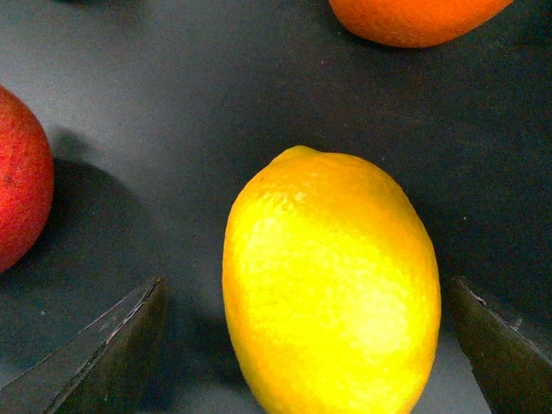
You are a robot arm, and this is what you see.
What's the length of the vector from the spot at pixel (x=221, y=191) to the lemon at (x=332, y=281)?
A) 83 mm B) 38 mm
A
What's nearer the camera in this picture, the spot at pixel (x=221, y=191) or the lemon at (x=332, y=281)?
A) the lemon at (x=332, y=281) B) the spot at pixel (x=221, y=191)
A
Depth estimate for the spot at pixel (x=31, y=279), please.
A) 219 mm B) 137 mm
B
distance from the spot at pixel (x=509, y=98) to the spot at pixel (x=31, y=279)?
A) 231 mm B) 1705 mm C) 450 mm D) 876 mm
A
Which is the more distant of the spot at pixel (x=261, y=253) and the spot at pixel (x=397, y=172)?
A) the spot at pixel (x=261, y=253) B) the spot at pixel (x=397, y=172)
B
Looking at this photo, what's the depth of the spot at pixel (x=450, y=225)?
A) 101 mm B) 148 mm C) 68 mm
B
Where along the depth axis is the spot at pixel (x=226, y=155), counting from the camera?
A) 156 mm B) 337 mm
A
